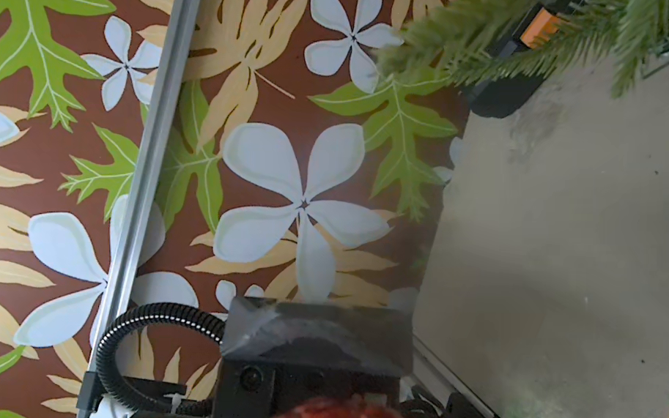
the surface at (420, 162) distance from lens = 0.760 m
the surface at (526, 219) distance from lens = 0.547 m
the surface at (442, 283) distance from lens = 0.677 m
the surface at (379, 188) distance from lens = 0.744 m
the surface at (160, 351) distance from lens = 0.677 m
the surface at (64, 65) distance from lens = 0.590 m
